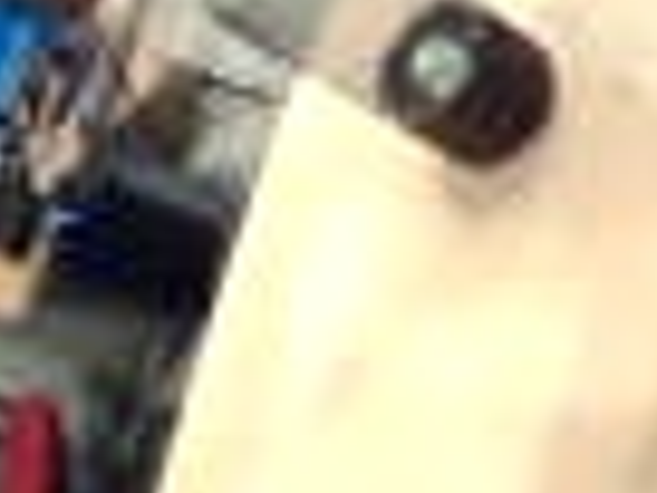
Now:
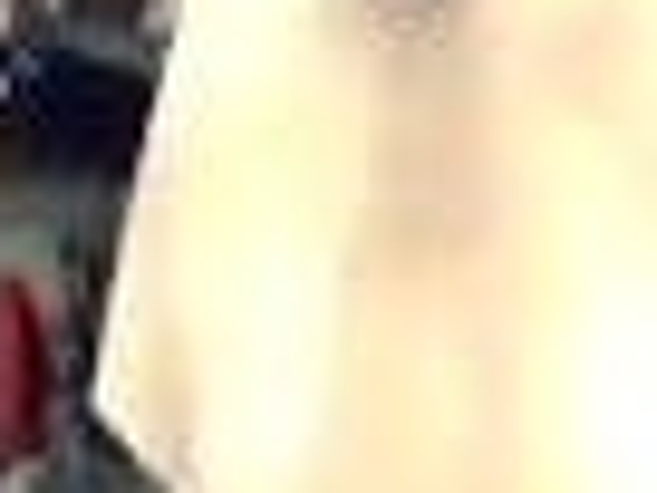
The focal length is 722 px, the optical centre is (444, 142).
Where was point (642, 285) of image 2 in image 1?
out of view
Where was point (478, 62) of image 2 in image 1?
[539, 238]
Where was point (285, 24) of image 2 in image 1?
[366, 192]
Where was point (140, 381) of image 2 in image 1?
out of view
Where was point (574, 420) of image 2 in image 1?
out of view
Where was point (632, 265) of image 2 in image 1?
out of view
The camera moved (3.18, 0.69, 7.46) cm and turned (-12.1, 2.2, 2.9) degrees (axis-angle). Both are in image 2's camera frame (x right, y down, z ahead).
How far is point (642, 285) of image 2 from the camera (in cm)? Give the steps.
In image 1: out of view, so can't triangulate
Depth ≈ 32.6 cm
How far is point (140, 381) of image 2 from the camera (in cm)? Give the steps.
In image 1: out of view, so can't triangulate
Depth ≈ 64.2 cm
